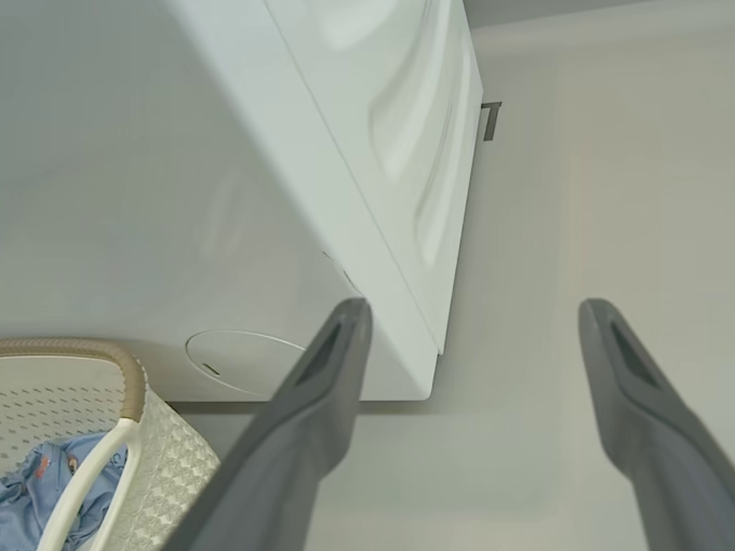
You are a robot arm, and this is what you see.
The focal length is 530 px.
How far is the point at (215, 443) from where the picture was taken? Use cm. 50.7
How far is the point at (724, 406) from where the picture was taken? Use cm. 36.0
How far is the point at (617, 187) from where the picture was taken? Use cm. 56.3
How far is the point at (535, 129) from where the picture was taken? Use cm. 69.7
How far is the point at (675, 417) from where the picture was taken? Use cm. 7.3
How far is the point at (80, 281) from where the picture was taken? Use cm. 36.9
